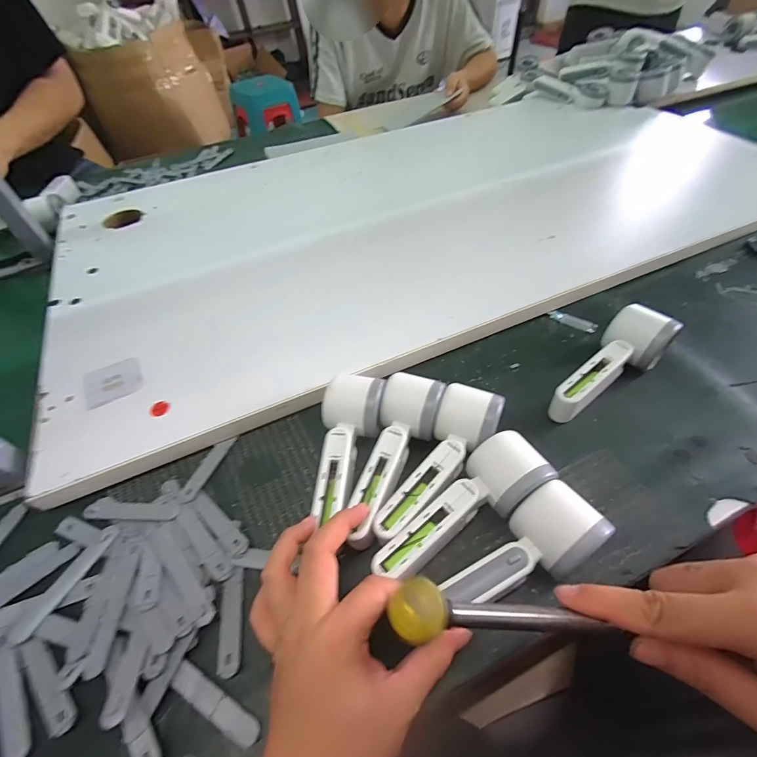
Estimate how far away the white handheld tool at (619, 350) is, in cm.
41.1
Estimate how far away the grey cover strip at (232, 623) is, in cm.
30.0
